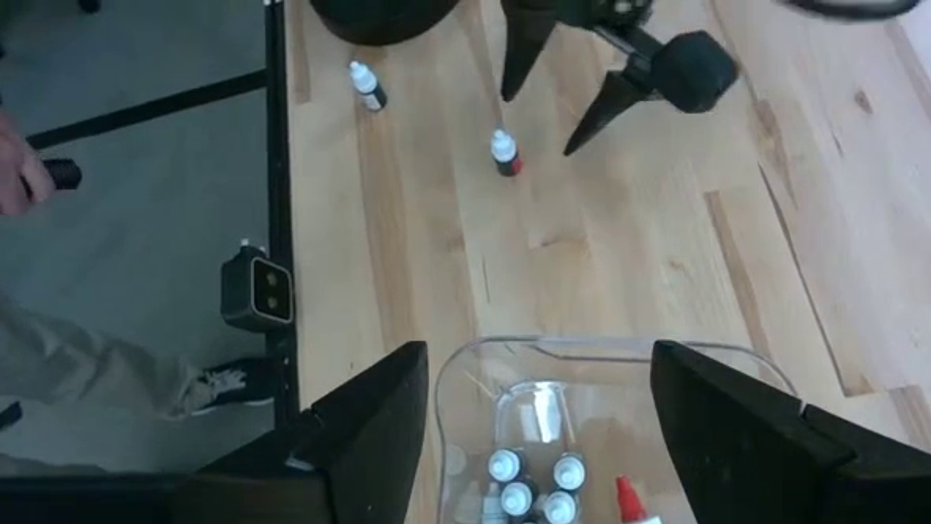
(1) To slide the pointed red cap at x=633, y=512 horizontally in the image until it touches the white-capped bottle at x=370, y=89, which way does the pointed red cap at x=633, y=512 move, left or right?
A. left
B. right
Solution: A.
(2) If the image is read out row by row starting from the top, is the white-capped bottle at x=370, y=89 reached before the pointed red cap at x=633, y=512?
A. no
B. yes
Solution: B.
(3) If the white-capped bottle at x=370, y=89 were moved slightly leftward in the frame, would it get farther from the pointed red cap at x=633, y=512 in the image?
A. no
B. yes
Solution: B.
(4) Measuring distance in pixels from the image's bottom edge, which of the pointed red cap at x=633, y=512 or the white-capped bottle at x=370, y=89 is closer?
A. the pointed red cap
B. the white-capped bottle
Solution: A.
